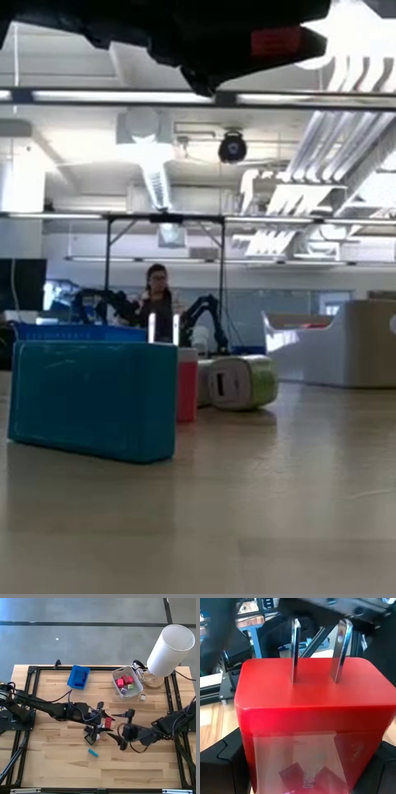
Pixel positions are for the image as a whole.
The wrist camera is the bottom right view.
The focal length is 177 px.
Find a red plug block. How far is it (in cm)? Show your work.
Position in the image: (317, 701)
Edge pixels: (239, 725), (389, 725)
Size in the image = 389 - 239 = 150 px
Physical size ≈ 4.1 cm
Distance from the camera = focal length * physical size / size in the image = 177 * 4.1 / 150 = 4.8 cm
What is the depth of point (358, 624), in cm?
13.2
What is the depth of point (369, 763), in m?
0.071
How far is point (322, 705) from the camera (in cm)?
4.4
